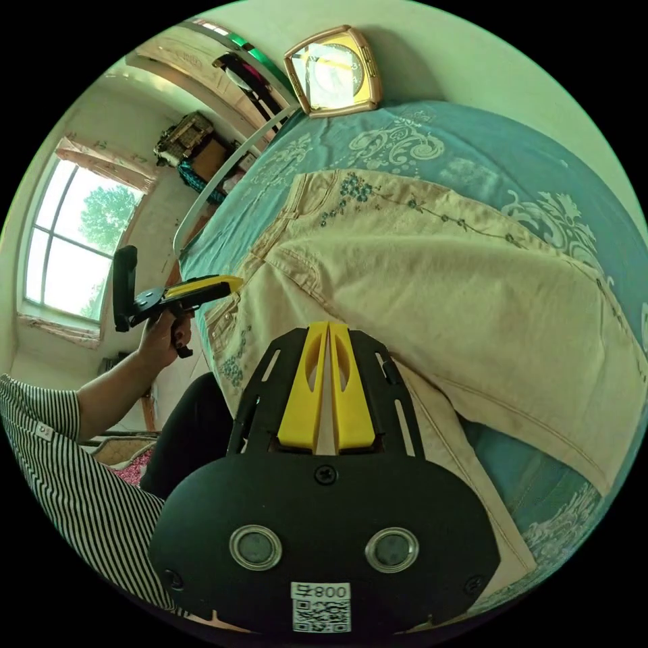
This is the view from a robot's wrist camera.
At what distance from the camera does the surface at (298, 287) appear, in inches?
It's about 11.1 in away.
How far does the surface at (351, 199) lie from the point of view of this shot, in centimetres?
Somewhere near 26.1 cm.
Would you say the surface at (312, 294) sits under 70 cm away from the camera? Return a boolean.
true
